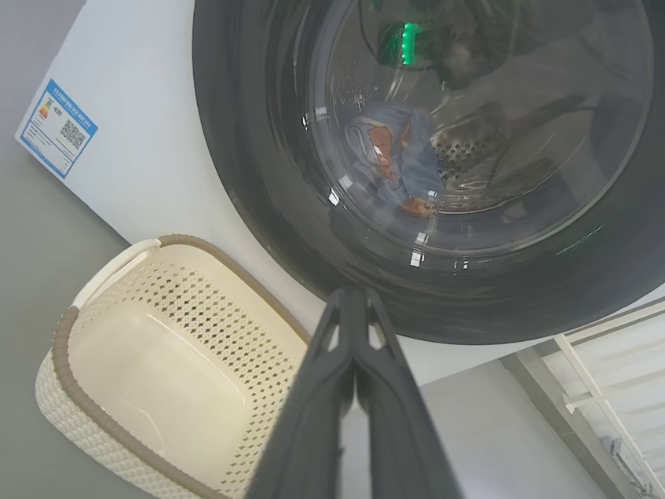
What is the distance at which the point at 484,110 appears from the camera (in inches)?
13.45

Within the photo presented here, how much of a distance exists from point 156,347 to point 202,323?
0.208 feet

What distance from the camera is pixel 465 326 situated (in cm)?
40.4

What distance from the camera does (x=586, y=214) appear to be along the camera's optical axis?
1.091ft

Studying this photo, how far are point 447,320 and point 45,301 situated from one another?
1.479 ft

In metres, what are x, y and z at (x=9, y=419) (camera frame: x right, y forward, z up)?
(-0.305, 0.372, -0.160)

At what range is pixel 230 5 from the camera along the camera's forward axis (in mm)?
316

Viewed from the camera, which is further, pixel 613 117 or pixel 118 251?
pixel 118 251

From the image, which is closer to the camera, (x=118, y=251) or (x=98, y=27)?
(x=98, y=27)

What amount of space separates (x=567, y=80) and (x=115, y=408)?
0.565 metres

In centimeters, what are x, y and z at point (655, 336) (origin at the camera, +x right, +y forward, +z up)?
(127.0, 135.6, -34.3)

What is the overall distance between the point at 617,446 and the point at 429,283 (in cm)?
196.8

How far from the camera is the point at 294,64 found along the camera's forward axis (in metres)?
0.347

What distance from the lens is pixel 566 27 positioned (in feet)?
0.930

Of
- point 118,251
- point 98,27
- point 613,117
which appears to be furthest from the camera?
point 118,251

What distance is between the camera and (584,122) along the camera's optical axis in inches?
12.14

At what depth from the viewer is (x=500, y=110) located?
33.6cm

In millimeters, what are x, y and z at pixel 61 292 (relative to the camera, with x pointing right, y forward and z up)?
(-313, 465, -51)

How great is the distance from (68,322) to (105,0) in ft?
0.973

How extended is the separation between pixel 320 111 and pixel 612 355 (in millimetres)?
1740

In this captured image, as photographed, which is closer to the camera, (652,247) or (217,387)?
(652,247)

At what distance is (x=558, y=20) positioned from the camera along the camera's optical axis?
0.932ft

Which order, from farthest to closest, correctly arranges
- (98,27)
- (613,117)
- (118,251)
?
(118,251) > (98,27) > (613,117)
